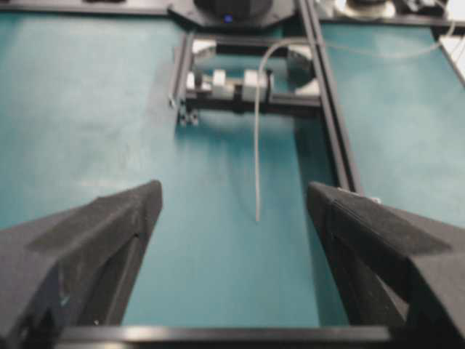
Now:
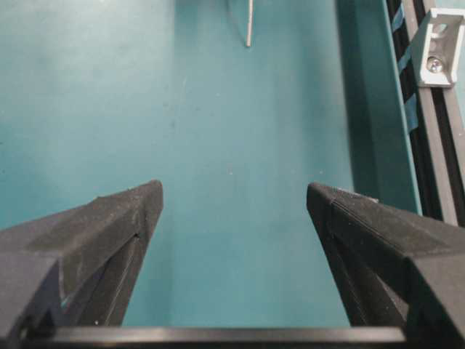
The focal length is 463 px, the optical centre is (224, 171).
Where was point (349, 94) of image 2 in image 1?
[313, 254]
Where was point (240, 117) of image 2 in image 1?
[238, 269]
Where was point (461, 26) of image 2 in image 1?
hidden
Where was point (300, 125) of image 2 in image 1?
[279, 275]
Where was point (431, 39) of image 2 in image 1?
hidden
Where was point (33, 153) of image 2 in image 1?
hidden
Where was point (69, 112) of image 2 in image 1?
hidden
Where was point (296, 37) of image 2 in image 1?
[276, 216]
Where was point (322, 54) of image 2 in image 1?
[294, 228]
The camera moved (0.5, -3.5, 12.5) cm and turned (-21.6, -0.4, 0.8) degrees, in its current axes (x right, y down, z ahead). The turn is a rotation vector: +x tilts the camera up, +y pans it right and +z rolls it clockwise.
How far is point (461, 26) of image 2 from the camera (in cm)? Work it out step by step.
Match in image 1: hidden, so can't triangulate
Estimated depth ≈ 22.6 cm
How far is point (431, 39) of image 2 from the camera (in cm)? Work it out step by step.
Match in image 1: hidden, so can't triangulate
Estimated depth ≈ 23.8 cm
